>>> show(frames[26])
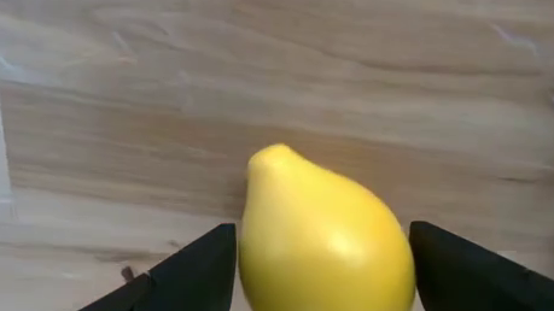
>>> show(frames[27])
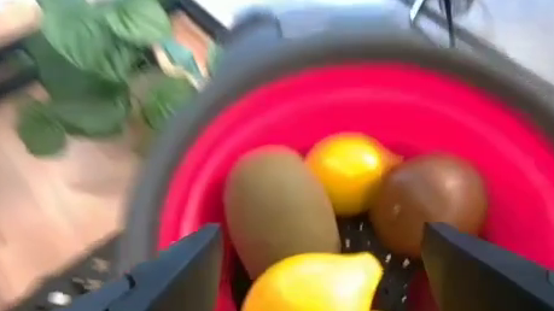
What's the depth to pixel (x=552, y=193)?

0.168 m

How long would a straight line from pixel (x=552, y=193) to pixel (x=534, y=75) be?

1.808 m

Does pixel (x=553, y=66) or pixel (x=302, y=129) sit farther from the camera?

pixel (x=553, y=66)

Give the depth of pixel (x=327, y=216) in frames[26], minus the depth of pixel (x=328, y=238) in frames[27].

-0.080 m

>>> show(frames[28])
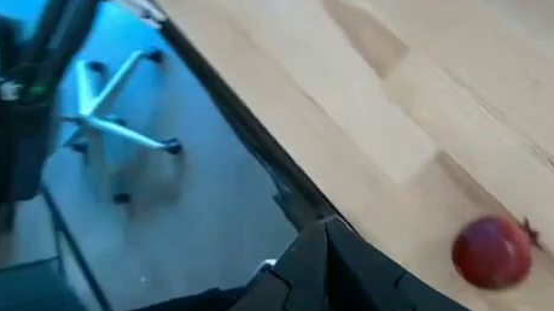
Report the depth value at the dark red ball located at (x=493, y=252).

0.228 m

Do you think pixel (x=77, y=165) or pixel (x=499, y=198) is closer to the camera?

pixel (x=499, y=198)

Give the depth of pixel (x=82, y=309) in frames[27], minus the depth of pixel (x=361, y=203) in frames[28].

-0.254 m

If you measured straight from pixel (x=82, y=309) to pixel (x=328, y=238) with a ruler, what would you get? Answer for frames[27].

0.120 m

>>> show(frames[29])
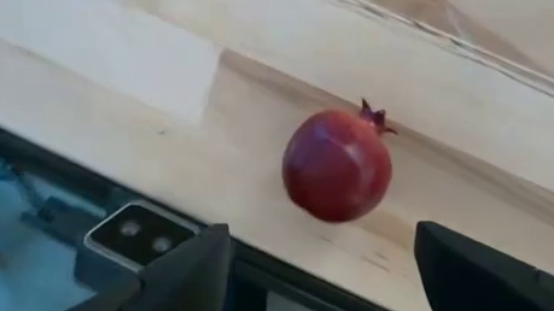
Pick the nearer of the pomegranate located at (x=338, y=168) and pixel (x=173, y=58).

the pomegranate located at (x=338, y=168)

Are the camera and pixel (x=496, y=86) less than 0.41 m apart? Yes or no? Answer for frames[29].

yes

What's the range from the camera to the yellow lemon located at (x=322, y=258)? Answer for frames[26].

0.084 m

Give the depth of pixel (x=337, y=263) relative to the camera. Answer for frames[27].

0.146 m

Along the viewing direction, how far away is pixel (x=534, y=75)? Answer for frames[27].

1.641 m

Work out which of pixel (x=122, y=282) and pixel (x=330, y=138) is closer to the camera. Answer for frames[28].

pixel (x=330, y=138)

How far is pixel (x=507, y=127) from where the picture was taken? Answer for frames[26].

0.110 m

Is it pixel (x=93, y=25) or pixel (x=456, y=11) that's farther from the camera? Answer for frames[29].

pixel (x=93, y=25)

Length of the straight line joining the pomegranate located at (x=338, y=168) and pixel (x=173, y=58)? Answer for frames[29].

0.105 m

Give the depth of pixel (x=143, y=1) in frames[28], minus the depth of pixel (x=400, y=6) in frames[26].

0.348 m

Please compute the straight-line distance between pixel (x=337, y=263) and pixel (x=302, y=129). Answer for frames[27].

0.087 m

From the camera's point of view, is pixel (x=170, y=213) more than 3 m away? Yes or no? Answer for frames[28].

no

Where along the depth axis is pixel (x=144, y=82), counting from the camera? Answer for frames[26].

0.101 m

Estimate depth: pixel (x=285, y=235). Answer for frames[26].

0.088 m

